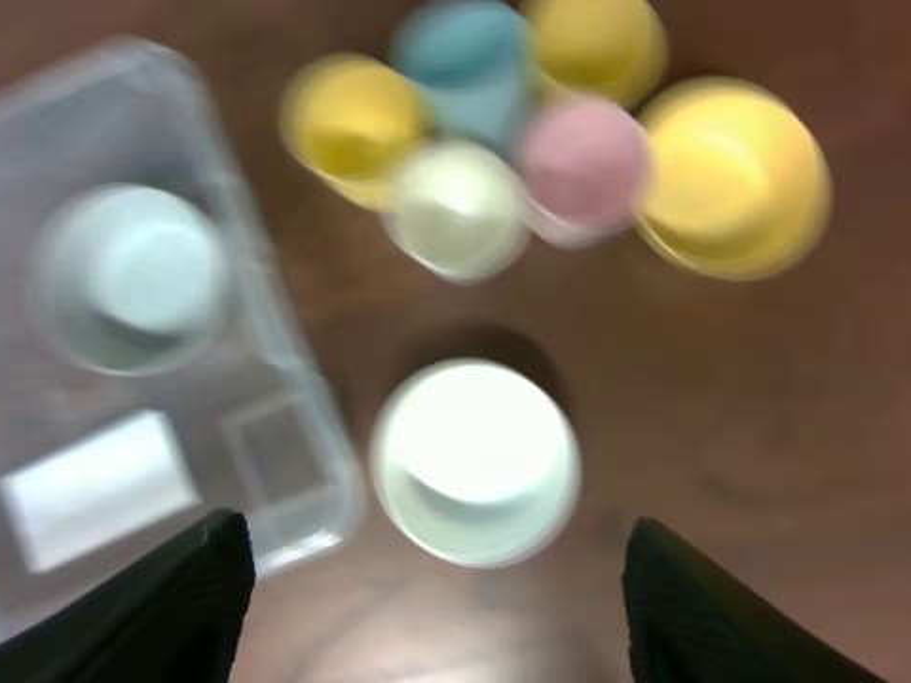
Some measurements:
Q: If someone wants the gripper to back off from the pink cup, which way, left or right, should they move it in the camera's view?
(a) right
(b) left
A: (b) left
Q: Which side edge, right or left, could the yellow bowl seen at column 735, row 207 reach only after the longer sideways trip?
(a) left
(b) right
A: (a) left
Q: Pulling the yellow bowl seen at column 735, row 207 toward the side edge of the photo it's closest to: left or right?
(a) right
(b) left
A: (a) right
